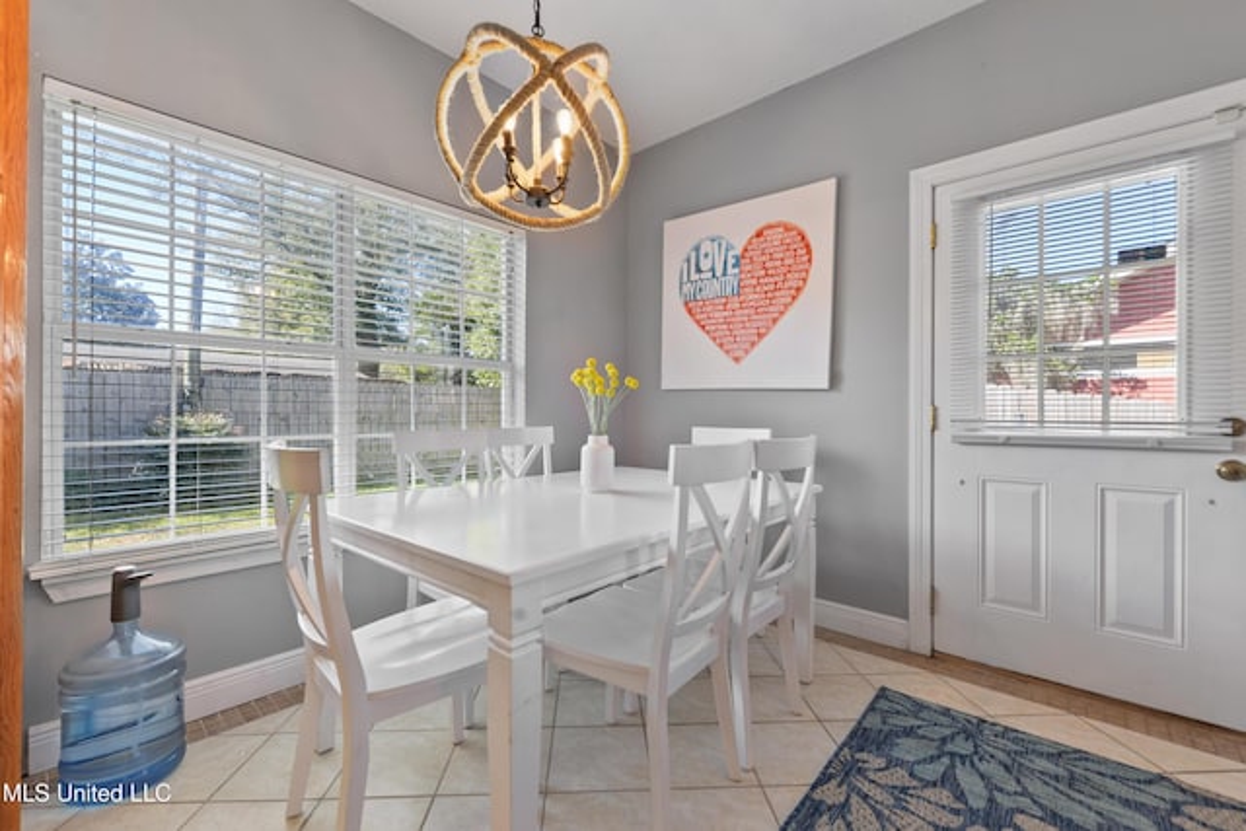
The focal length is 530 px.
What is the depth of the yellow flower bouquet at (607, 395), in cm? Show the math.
Edges: (632, 375), (590, 435)
True span ≈ 27.6 cm
Apparent span = sqrt((632 - 590)^2 + (435 - 375)^2) = 73 px
Depth = focal length * true span / apparent span = 530 * 27.6 / 73 = 200.4 cm
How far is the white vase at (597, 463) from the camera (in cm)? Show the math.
Edges: (597, 435), (596, 491)
True span ≈ 21.8 cm
Apparent span = sqrt((597 - 596)^2 + (491 - 435)^2) = 56 px
Depth = focal length * true span / apparent span = 530 * 21.8 / 56 = 206.3 cm
